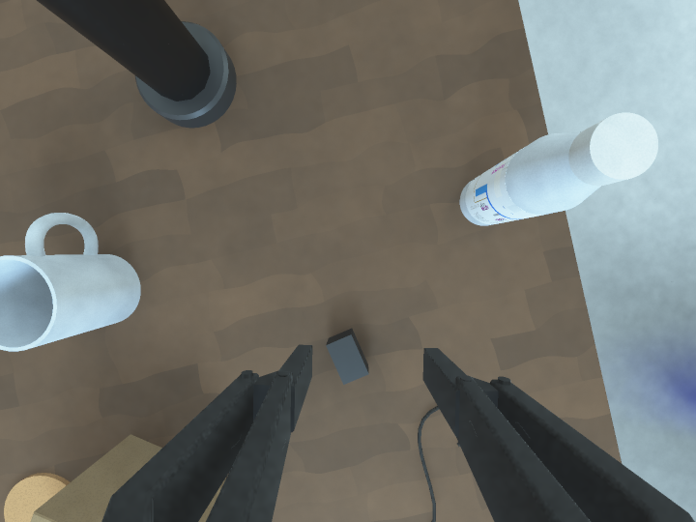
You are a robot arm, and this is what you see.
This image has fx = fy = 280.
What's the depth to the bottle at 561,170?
14.8 centimeters
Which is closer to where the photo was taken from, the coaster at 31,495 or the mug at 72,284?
The mug
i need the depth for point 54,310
20.9 centimeters
